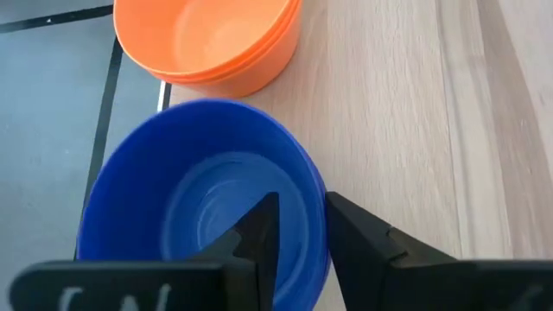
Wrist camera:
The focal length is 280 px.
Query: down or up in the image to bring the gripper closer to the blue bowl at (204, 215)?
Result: down
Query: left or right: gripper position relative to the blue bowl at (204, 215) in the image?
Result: right
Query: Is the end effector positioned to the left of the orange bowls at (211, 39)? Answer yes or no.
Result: no
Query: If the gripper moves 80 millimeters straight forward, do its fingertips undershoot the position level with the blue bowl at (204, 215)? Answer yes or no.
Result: no
